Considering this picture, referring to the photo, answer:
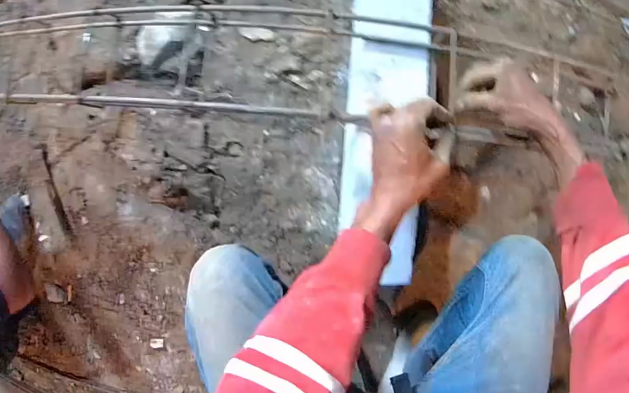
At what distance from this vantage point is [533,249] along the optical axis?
0.47 m

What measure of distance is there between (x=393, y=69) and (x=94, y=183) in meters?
0.68

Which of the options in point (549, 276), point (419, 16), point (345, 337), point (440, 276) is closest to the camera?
point (345, 337)

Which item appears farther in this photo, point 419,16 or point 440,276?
point 440,276

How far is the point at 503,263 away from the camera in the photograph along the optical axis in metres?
0.48

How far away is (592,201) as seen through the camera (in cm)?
31.9

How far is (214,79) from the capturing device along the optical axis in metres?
0.71

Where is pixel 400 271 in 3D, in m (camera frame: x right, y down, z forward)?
(0.123, 0.109, 0.532)

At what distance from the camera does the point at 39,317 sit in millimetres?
810

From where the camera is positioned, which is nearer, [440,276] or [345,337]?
[345,337]

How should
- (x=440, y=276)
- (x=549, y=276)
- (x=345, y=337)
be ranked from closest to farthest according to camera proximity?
(x=345, y=337), (x=549, y=276), (x=440, y=276)

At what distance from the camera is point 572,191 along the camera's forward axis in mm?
337

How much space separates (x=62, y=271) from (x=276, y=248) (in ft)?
1.88

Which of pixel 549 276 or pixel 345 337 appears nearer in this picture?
pixel 345 337

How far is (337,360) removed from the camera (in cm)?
32.0

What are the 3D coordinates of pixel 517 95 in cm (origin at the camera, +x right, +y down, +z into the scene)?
(23.3, -11.6, 37.9)

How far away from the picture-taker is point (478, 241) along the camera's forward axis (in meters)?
0.76

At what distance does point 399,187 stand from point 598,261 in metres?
0.23

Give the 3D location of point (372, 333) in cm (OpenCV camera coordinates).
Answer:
(12.9, 31.6, 82.4)

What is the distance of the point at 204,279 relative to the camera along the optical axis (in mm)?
443

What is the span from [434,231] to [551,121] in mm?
429

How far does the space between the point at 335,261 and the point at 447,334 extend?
1.022 feet

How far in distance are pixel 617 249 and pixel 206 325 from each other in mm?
471
